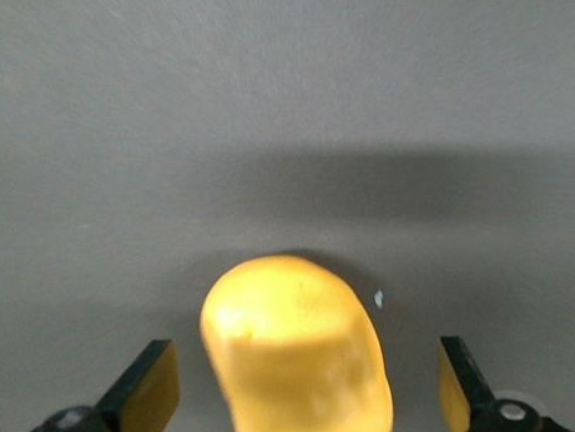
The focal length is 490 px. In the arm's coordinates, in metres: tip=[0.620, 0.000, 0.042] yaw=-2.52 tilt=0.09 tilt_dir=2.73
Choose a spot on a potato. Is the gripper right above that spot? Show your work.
Potato: pixel (296, 365)
Going straight down, the gripper lands at: (309, 366)
Error right in the image ≈ -0.004 m
Error up in the image ≈ 0.001 m
Image right, in the arm's axes = (cos(yaw), sin(yaw)) = (cos(-2.52), sin(-2.52)) = (-0.813, -0.582)
Image up, in the arm's axes = (-sin(yaw), cos(yaw)) = (0.582, -0.813)
Move = error right × image right + error up × image up = -0.004 × (-0.813, -0.582) + 0.001 × (0.582, -0.813) = (0.004, 0.002) m
New position = tip + move = (0.620, 0.000) + (0.004, 0.002) = (0.624, 0.002) m
Length of the move = √(0.004² + 0.002²) = 0.004 m
Lined up (within 0.02 m)? 0.004 < 0.02, so yes
